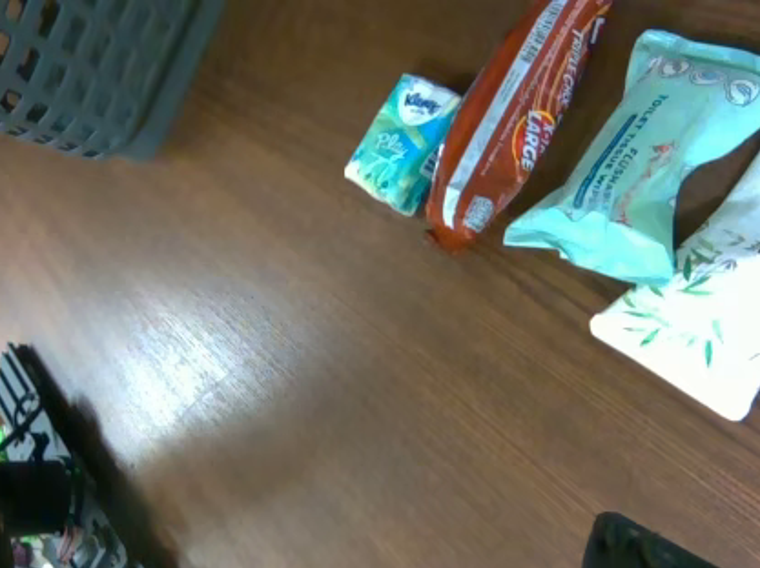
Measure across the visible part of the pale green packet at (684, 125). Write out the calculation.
Actual size ≈ 11.7 cm
Opposite edges: (587, 266), (737, 49)
Apparent size = √((737 - 587)² + (266 - 49)²) = 264 px
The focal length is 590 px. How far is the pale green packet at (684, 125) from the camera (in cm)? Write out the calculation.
Depth = focal length × actual size / apparent size = 590 × 11.7 / 264 = 26.1 cm
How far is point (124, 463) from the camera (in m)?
0.521
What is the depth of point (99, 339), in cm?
57.0
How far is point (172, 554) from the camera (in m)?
0.472
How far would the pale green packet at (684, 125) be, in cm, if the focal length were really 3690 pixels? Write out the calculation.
Depth = focal length × actual size / apparent size = 3690 × 11.7 / 264 = 163.5 cm
